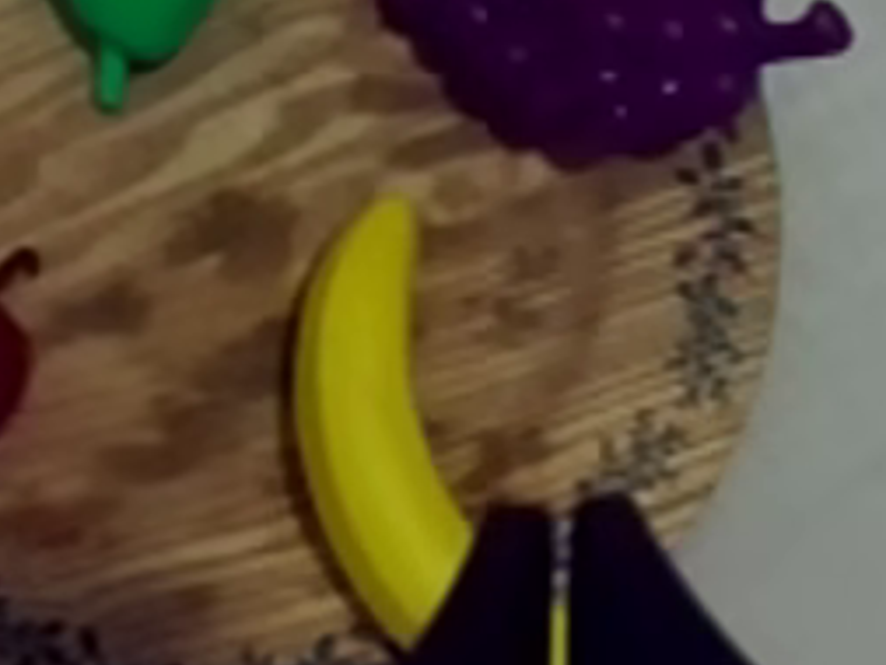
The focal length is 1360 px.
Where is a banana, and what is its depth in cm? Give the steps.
Pixel: (365, 414)
Endpoints: (296, 439), (421, 417)
Size in pixels = √((421 − 296)² + (439 − 417)²) = 127 px
Actual size ≈ 3.4 cm
Depth = focal length × actual size ÷ size in pixels = 1360 × 3.4 ÷ 127 = 36.4 cm
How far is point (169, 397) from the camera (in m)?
0.381
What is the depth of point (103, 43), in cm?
38.1
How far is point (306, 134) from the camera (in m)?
0.409
